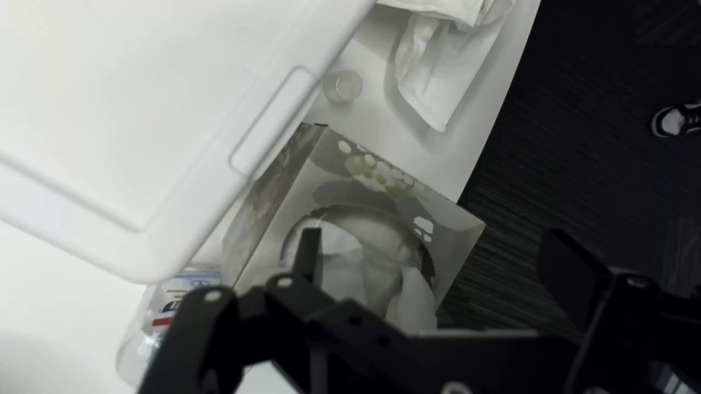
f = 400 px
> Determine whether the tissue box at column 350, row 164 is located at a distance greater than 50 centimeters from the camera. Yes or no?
no
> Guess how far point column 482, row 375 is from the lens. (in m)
Close to 0.082 meters.
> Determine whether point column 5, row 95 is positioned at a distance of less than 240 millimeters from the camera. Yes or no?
yes
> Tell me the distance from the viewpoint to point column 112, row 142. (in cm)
That's 17.7 centimeters.
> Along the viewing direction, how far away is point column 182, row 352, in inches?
The depth is 3.5 inches.
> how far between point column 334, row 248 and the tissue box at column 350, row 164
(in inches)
roughly 1.7 inches
